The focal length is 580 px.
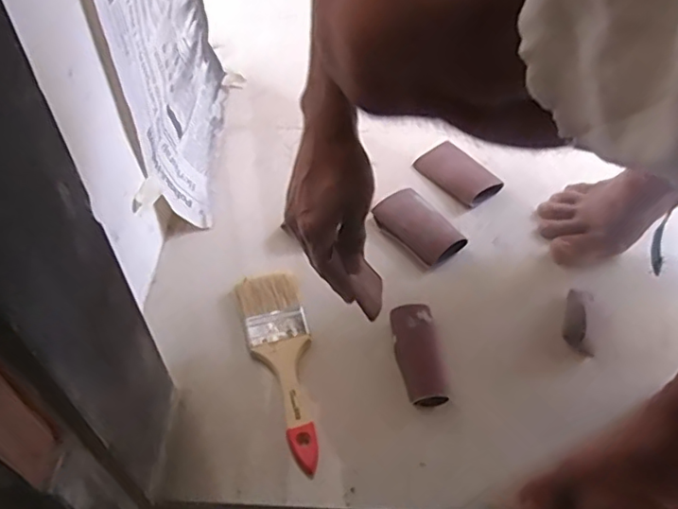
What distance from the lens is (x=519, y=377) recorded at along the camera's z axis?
53.8 cm

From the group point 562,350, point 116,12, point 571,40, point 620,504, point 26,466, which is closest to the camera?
point 571,40

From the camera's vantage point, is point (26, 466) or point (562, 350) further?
point (562, 350)

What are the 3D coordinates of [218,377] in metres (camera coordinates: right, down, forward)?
(-0.114, 0.116, 0.551)

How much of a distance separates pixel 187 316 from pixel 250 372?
87 millimetres

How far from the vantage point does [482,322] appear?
58.4cm

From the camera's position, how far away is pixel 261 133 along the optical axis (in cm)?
76.8

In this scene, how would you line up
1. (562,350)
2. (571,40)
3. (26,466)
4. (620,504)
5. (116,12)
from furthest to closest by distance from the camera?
(562,350)
(116,12)
(620,504)
(26,466)
(571,40)

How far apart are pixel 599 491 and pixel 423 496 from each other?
0.136 m

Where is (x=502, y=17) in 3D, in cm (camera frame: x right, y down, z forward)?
(10.2, -14.8, 36.3)

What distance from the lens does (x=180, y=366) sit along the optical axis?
54.9 centimetres

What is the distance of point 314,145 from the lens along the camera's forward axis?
45.1cm

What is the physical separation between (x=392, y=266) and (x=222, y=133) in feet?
1.003

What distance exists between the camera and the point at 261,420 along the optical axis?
1.734 ft

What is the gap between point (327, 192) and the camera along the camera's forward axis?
442mm

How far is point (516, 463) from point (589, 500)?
0.200ft

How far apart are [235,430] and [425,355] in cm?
18.6

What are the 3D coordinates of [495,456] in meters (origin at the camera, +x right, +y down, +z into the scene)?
(0.133, 0.172, 0.495)

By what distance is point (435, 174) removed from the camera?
706 mm

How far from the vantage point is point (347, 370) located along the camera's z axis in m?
0.555

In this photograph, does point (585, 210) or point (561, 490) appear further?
point (585, 210)

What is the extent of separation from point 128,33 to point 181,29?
19.3cm

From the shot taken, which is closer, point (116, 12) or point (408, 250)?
point (116, 12)
